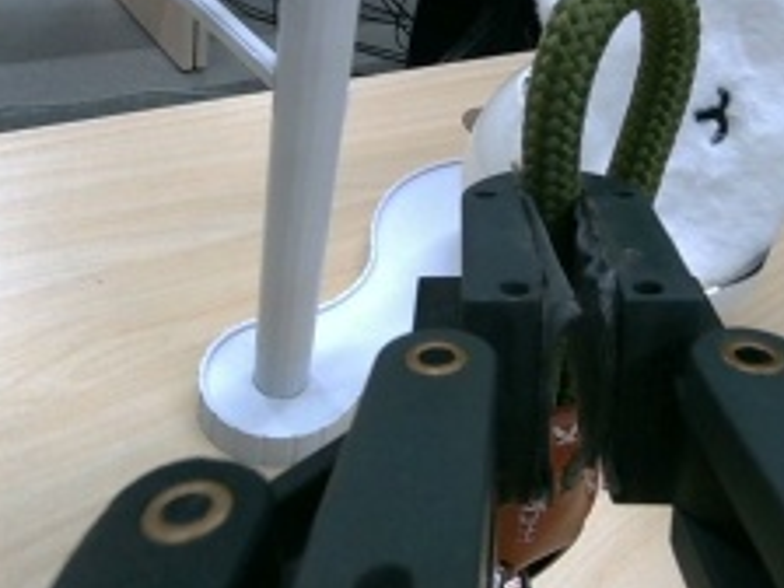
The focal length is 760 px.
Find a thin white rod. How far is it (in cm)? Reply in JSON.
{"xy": [288, 320], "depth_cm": 25.3}
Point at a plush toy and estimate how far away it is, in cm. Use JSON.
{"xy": [750, 120], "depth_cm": 30.2}
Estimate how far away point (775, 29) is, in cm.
29.7
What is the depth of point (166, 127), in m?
0.416
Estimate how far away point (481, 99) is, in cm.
53.1
